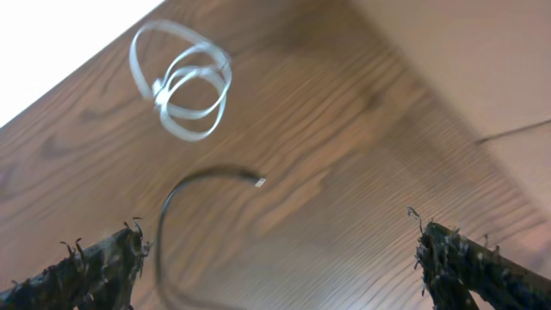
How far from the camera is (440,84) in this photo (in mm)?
318

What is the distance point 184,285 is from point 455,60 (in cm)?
39.5

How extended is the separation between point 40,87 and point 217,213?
0.321 meters

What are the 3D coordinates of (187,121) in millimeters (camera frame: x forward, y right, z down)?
(377, -115, -43)

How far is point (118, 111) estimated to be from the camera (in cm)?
39.5

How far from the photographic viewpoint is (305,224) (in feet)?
1.104

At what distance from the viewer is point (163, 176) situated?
37.1 cm

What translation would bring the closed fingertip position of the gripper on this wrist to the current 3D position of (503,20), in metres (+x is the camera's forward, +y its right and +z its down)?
(0.113, 0.173, -0.135)

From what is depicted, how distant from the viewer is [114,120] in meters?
0.393

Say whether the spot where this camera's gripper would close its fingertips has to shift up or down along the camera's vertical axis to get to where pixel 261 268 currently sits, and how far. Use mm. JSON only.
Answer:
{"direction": "down", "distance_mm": 104}

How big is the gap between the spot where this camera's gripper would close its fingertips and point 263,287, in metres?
0.270

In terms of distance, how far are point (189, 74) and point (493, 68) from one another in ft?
1.120

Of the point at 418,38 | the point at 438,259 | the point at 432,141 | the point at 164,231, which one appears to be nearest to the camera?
the point at 438,259

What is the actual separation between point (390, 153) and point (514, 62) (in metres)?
0.144

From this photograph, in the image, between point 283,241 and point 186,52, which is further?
point 186,52

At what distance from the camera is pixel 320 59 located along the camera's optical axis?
0.361 metres

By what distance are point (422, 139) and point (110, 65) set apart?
1.433 feet

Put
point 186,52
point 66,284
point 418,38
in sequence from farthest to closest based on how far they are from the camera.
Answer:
point 186,52, point 418,38, point 66,284

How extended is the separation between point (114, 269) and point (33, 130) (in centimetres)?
45.8

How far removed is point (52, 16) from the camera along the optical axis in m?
0.334

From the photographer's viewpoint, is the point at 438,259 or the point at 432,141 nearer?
the point at 438,259

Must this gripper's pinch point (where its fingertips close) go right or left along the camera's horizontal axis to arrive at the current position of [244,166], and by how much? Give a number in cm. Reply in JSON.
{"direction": "left", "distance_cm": 3.5}

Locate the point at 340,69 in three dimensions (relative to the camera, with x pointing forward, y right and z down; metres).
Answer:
(0.356, 0.086, -0.108)

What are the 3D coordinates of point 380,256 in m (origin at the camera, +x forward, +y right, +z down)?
(0.319, 0.123, 0.118)

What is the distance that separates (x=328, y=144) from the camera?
34.5 centimetres

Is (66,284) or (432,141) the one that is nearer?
(66,284)

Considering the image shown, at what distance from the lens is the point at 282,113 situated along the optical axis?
0.359 m
